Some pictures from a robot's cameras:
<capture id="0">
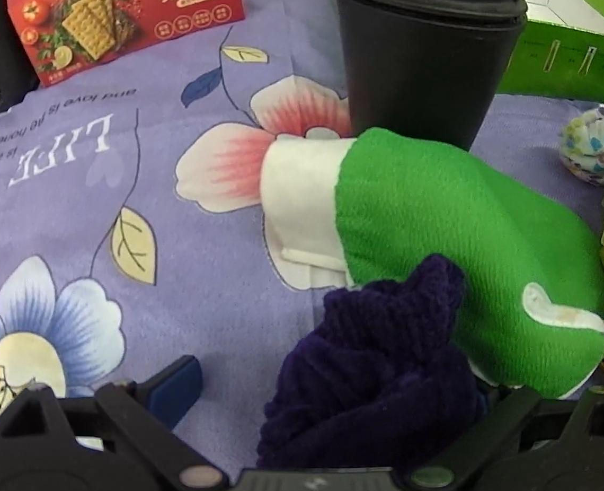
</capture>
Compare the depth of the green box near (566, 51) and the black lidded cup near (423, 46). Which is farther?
the green box
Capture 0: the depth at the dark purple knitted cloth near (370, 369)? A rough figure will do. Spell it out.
eleven centimetres
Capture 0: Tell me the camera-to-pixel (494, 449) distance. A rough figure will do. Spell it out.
six centimetres
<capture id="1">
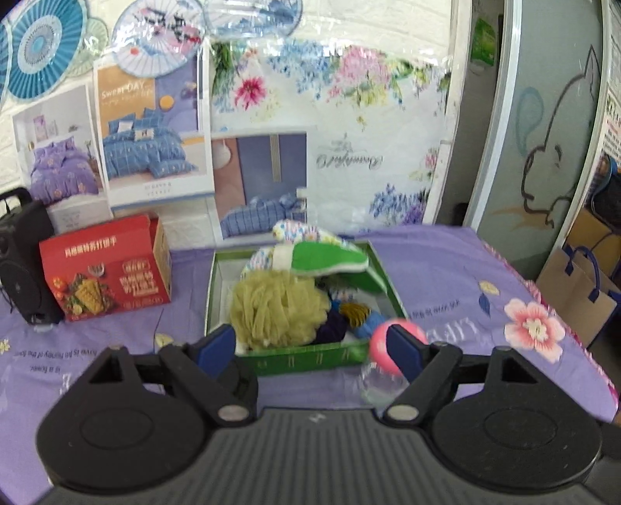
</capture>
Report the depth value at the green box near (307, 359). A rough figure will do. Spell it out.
thirty-six centimetres
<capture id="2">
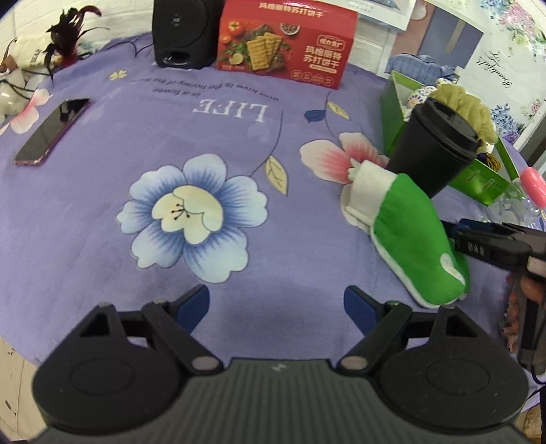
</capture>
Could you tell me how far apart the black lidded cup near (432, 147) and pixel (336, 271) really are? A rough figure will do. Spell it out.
fifteen centimetres
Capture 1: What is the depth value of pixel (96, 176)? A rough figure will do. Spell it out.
thirty-nine centimetres
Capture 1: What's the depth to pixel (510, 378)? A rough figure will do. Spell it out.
eight centimetres
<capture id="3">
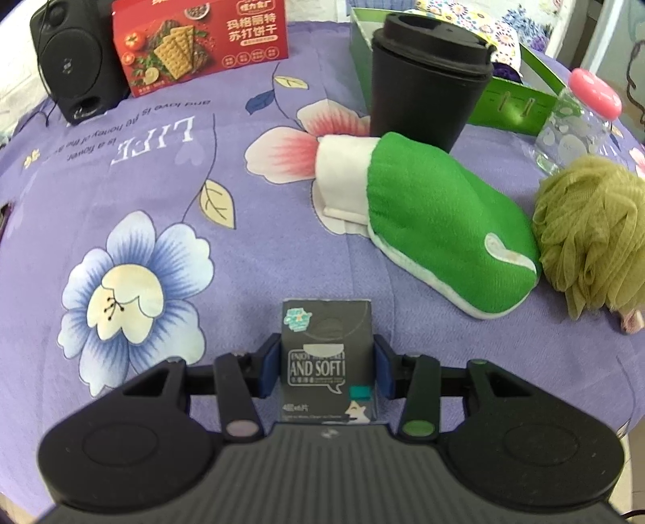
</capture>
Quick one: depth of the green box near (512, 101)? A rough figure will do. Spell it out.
twenty-four centimetres
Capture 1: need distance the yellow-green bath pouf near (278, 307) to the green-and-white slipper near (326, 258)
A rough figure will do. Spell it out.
eleven centimetres
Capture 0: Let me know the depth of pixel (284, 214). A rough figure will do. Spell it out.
sixteen centimetres
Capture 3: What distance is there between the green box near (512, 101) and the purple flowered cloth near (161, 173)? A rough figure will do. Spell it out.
thirty-six centimetres
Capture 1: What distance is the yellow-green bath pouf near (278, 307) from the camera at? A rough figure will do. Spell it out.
thirty-two centimetres
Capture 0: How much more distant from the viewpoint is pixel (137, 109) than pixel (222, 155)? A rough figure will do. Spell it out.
four centimetres
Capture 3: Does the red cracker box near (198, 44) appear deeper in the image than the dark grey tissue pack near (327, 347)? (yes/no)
yes
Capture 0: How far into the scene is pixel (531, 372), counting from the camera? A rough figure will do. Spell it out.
eleven centimetres
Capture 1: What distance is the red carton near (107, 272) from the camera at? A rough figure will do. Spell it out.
thirty-eight centimetres
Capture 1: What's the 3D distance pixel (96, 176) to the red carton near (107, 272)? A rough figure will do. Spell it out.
eighteen centimetres
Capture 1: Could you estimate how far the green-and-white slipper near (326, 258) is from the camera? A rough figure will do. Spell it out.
thirty-nine centimetres
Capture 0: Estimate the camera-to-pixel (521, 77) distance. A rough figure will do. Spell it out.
twenty-four centimetres
